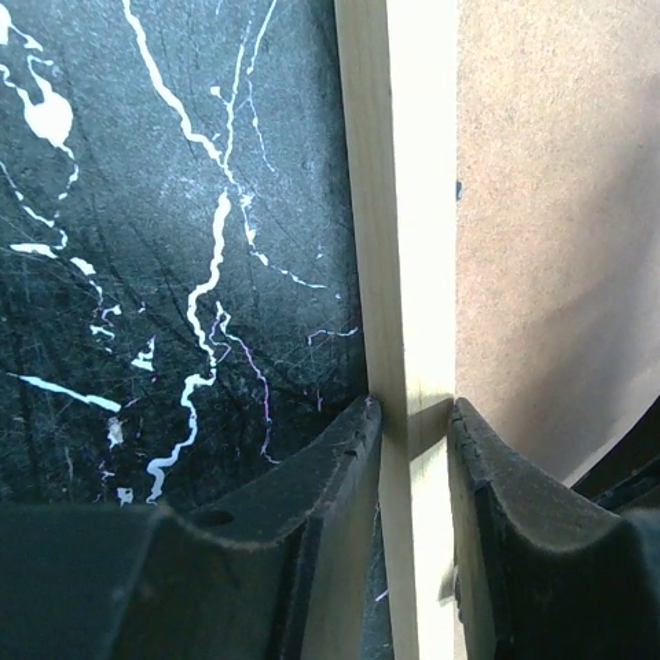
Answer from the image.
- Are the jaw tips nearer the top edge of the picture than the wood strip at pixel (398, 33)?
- no
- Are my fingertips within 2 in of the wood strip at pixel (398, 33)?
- no
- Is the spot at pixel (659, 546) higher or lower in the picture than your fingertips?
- lower
